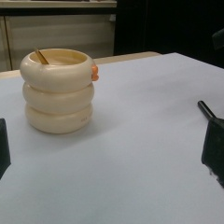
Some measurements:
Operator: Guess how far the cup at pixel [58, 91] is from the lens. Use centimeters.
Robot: Maybe 24.2cm.
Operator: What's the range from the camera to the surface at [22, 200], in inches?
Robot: I'd estimate 7.4in.
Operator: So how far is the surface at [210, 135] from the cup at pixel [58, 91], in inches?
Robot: Looks like 7.4in.
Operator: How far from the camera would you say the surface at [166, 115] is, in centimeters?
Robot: Looks like 36.1cm.
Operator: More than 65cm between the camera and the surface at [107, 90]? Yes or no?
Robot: No
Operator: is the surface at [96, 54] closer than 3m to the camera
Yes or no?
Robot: Yes
